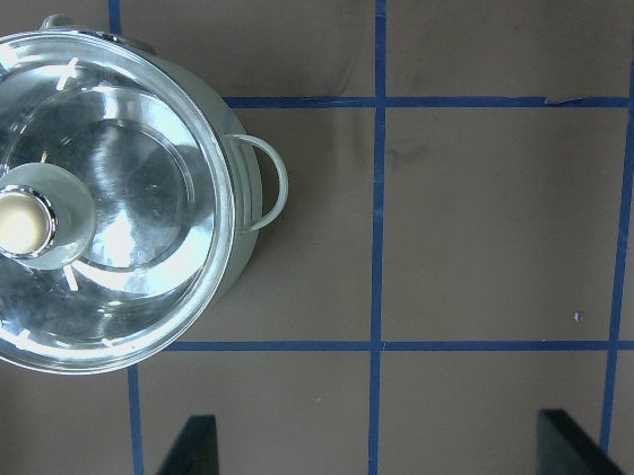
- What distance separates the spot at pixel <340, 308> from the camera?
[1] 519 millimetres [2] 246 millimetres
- [1] 519 millimetres
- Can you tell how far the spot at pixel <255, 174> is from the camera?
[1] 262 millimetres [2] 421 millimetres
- [2] 421 millimetres
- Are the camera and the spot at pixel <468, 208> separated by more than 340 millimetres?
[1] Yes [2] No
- [1] Yes
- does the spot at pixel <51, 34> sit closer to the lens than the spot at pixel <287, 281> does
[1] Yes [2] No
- [1] Yes
